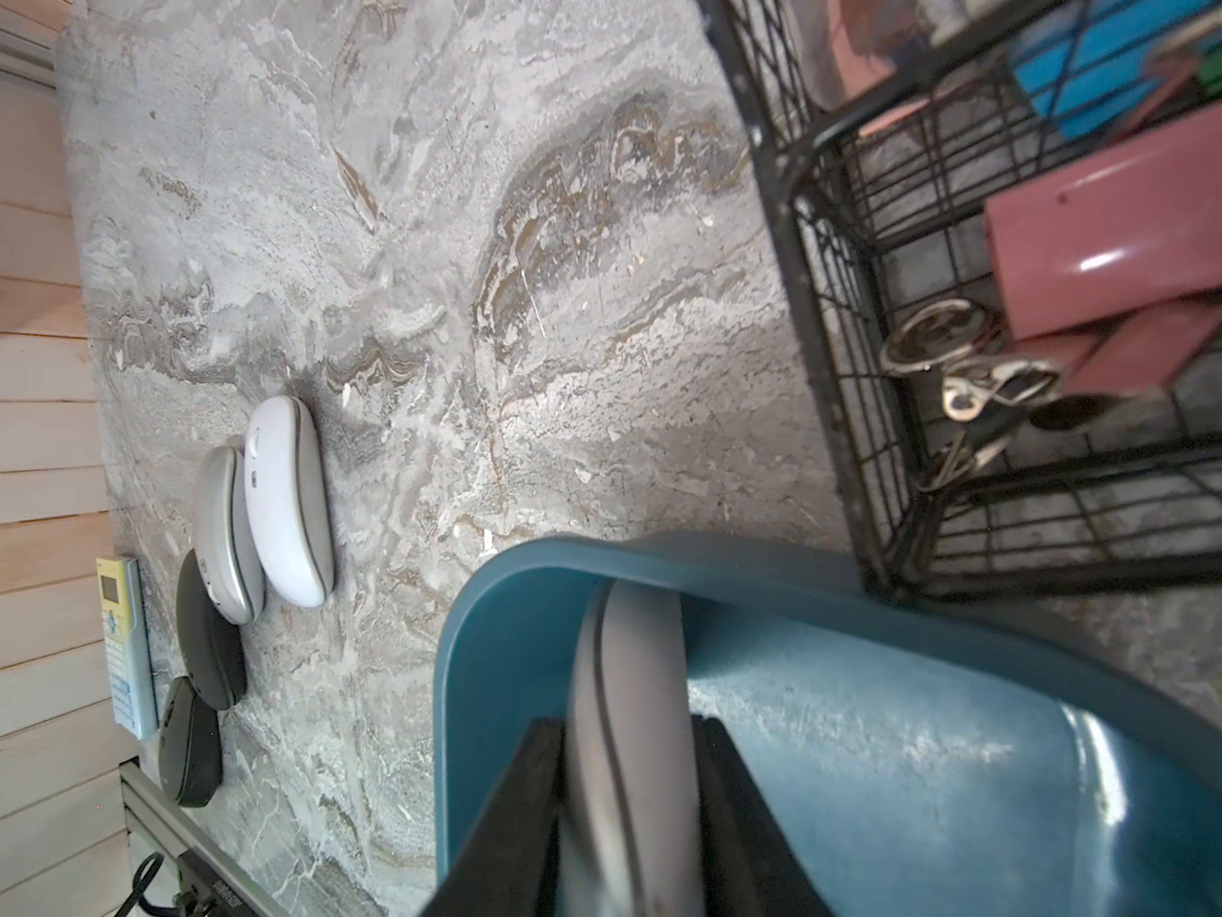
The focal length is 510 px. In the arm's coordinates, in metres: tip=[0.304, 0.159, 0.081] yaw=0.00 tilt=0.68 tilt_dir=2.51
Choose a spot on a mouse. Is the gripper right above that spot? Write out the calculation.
Mouse: pixel (285, 466)
Spot straight below the gripper: (761, 617)
Error right in the image ~ -0.245 m
Error up in the image ~ 0.028 m
Image right, in the arm's axes = (cos(yaw), sin(yaw)) = (cos(0.00), sin(0.00)) = (1.000, 0.000)
Image up, in the arm's axes = (-sin(yaw), cos(yaw)) = (0.000, 1.000)
Move = error right * image right + error up * image up = -0.245 * (1.000, 0.000) + 0.028 * (0.000, 1.000) = (-0.245, 0.028) m
Target = tip + move = (0.304, 0.159) + (-0.245, 0.028) = (0.059, 0.187) m
Length of the move = sqrt((-0.245)**2 + 0.028**2) = 0.247 m
Lined up (within 0.02 m)? 0.247 >= 0.02, so no
